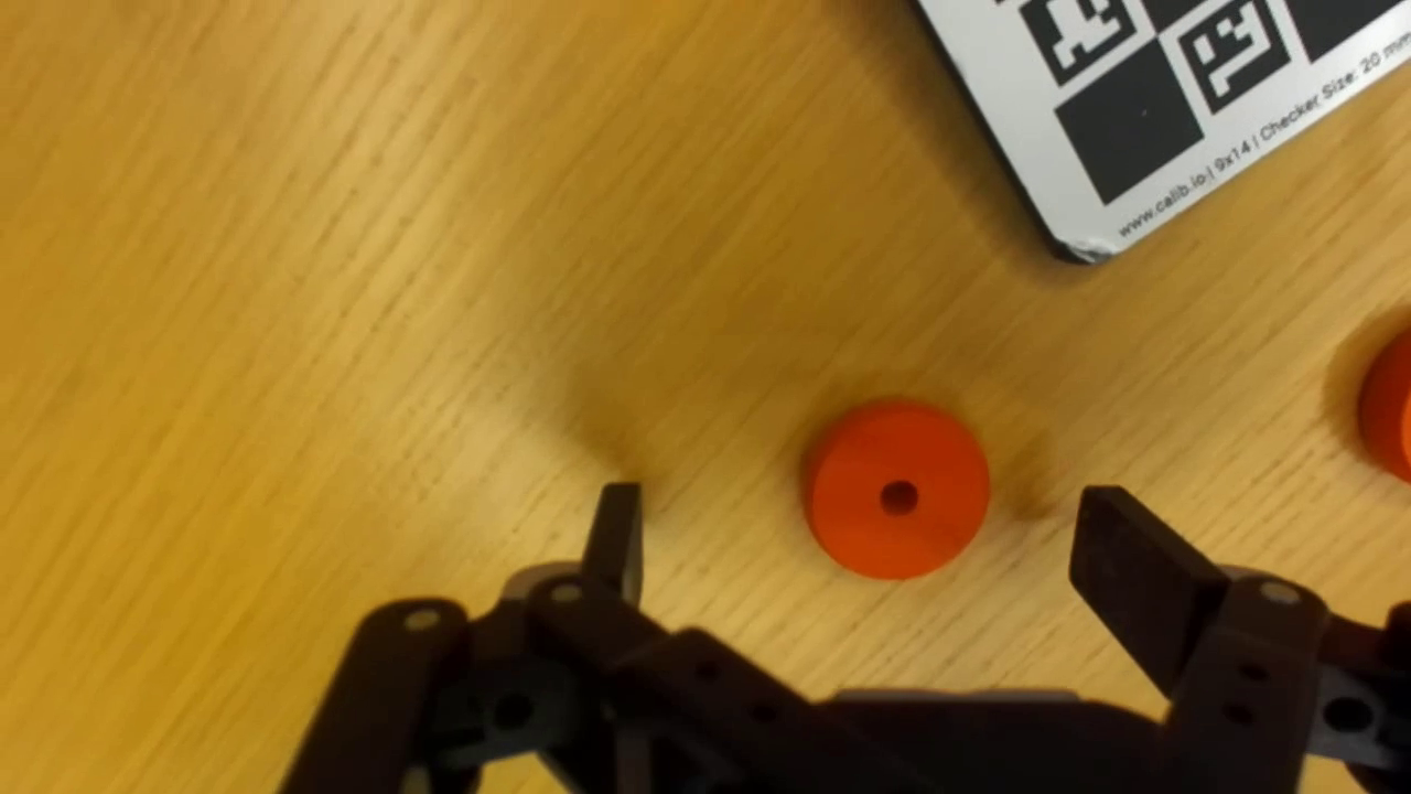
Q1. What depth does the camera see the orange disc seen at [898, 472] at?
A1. It's 155 mm away.

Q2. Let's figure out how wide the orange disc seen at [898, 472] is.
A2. roughly 35 mm

